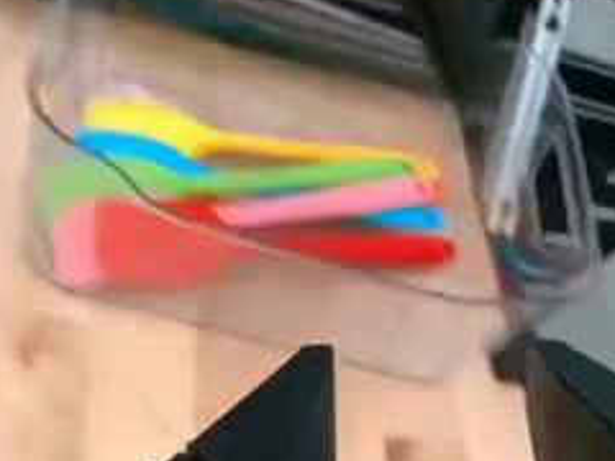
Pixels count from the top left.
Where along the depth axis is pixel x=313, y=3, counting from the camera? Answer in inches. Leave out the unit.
21
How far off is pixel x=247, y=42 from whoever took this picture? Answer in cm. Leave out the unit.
52
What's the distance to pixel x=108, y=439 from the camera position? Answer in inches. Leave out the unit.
14
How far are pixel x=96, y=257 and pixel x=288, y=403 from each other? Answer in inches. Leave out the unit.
12
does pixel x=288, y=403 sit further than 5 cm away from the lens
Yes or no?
Yes
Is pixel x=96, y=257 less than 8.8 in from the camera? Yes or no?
No
